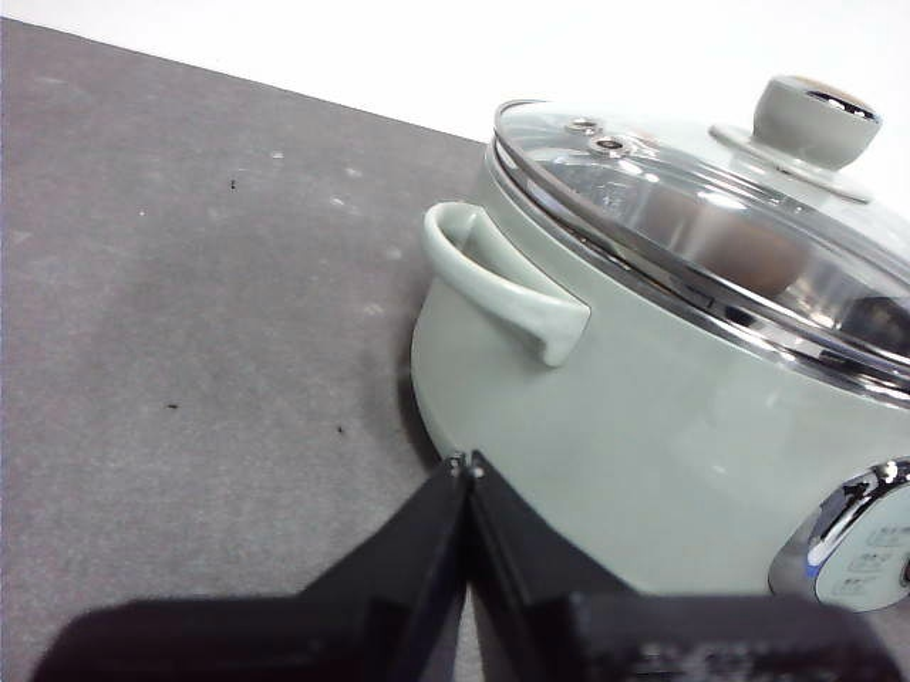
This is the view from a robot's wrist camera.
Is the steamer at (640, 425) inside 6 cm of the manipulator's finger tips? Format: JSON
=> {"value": false}
